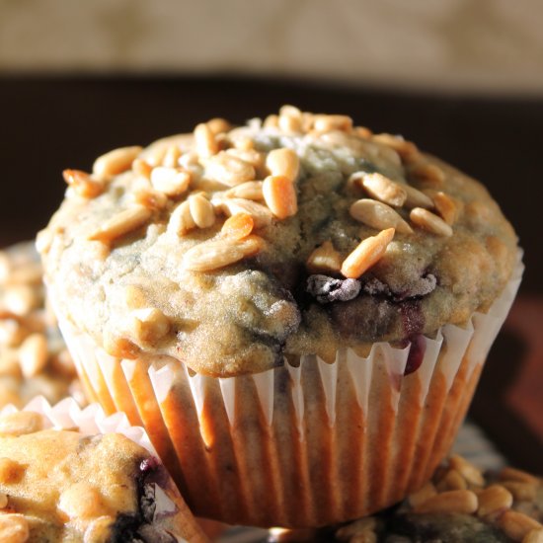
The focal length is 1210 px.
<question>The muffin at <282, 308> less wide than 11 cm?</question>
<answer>Yep.</answer>
